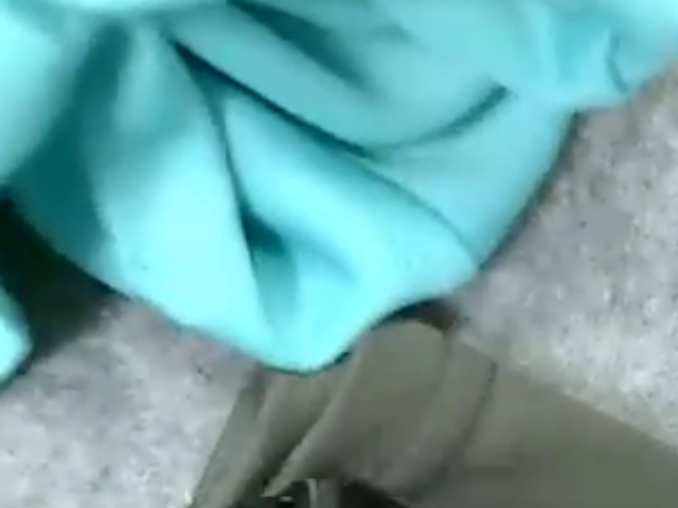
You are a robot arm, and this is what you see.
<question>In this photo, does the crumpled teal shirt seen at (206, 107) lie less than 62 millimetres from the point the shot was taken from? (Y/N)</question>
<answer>N</answer>
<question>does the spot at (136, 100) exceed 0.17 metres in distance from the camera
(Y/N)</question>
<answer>N</answer>
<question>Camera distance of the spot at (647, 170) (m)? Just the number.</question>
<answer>0.139</answer>
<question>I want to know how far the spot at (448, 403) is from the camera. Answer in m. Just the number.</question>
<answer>0.132</answer>
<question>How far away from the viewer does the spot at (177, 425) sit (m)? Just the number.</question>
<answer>0.139</answer>
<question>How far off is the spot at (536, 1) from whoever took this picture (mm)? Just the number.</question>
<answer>101</answer>
